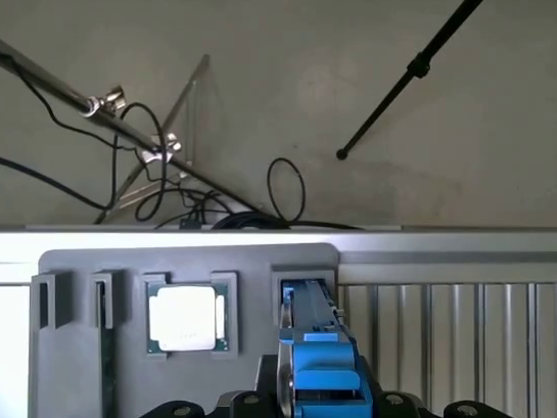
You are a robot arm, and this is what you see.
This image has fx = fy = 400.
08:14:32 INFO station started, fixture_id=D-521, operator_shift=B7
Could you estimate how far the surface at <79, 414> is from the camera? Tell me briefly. About 272 mm from the camera.
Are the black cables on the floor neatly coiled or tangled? Loosely looped and tangled
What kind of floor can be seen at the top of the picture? A plain, smooth grey floor
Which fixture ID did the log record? D-521
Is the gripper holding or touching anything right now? Its blue fingers are down at a slot in the grey fixture, but it's hard to see whether they are gripping anything.
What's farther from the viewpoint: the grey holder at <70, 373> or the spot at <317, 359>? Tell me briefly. the grey holder
